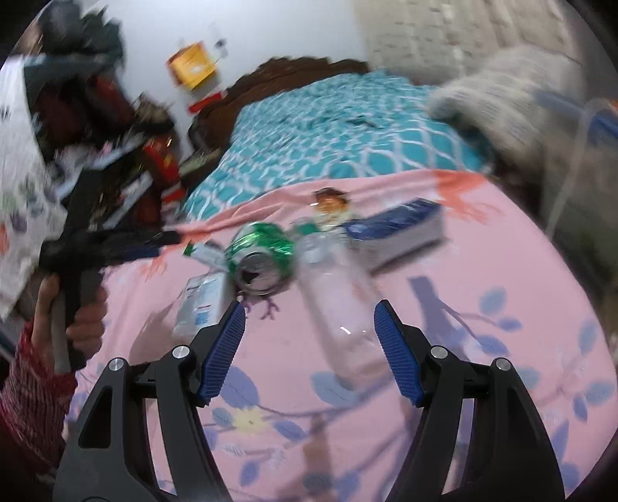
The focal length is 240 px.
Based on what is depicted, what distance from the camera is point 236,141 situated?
1135 millimetres

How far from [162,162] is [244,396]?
2077 millimetres

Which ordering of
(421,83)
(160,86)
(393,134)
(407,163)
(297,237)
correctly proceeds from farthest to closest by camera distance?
1. (160,86)
2. (421,83)
3. (393,134)
4. (407,163)
5. (297,237)

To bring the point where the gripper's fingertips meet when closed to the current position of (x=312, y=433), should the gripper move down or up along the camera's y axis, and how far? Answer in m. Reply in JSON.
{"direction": "down", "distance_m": 0.109}

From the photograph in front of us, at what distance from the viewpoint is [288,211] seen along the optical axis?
448mm

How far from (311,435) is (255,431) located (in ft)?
0.162

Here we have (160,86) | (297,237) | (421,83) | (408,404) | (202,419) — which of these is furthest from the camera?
(160,86)

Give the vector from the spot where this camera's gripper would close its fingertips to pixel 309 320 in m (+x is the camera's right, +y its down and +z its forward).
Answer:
(-0.002, 0.037, 0.110)

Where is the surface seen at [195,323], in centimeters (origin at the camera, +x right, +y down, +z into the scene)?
(-12.3, 8.0, 22.8)

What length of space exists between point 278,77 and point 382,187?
193.8 cm

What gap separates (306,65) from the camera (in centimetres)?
166.4

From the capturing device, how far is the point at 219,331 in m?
0.088

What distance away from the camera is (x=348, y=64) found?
1.706m

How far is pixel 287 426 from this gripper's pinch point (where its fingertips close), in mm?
113

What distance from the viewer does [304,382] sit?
18.5cm

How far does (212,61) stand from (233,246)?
220.4 cm

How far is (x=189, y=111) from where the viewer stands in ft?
5.727

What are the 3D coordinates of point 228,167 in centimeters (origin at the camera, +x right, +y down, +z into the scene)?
(-32.2, -32.3, 86.3)

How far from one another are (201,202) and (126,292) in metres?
0.336

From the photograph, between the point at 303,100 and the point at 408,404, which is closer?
the point at 408,404

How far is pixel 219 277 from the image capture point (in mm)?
278

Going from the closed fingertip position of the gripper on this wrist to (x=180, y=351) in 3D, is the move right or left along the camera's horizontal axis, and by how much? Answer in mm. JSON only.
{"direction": "left", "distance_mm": 48}

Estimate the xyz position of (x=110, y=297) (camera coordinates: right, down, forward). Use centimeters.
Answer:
(-46.3, 11.2, 40.0)

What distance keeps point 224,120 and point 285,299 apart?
83.37 inches

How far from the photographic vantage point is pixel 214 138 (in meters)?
1.907

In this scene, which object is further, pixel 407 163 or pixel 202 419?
pixel 407 163

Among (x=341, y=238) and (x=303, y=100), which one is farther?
(x=303, y=100)
